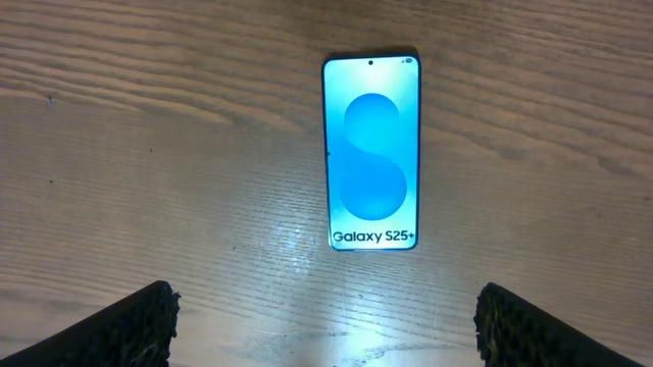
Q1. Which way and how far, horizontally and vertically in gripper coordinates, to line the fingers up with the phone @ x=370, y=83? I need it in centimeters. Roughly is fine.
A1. Right: 3 cm, up: 3 cm.

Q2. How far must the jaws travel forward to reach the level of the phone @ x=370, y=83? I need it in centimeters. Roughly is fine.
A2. 19 cm.

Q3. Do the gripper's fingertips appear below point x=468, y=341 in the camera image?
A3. No.

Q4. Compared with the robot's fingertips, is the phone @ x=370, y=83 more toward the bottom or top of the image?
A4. Top.

